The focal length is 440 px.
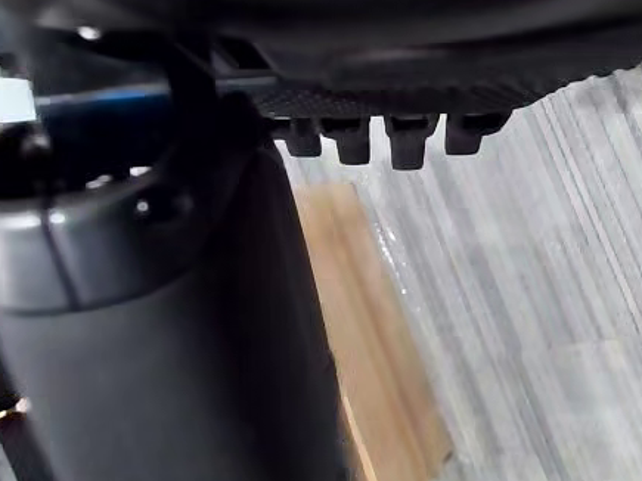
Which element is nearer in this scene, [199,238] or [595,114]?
[199,238]

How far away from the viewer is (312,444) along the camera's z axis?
0.227 ft

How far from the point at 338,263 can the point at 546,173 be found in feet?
1.314

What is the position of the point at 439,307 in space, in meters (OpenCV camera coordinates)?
(0.236, 0.134, 0.882)

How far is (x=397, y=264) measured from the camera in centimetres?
91.7

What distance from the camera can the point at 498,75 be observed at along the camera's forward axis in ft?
0.203

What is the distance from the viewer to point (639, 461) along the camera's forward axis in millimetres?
727

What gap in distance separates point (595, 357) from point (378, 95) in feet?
2.656

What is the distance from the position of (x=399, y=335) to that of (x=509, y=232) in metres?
0.323

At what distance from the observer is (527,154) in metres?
0.689

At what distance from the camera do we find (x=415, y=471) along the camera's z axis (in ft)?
2.854

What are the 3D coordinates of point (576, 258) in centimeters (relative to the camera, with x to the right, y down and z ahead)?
(40.8, 3.0, 69.3)

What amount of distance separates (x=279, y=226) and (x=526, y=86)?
4.5 cm

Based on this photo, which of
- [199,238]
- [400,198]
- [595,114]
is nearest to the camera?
[199,238]

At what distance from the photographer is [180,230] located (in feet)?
0.163

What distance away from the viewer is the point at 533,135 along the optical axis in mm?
674

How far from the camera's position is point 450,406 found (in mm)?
937

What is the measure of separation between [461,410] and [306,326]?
96.4cm

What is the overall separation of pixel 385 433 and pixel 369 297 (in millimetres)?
251

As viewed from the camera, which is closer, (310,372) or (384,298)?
(310,372)

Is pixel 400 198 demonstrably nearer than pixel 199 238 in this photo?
No

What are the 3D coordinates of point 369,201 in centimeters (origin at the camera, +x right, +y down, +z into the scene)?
(10.2, -8.1, 91.9)

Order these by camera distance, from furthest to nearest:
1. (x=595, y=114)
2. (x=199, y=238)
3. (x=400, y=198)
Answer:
(x=400, y=198), (x=595, y=114), (x=199, y=238)
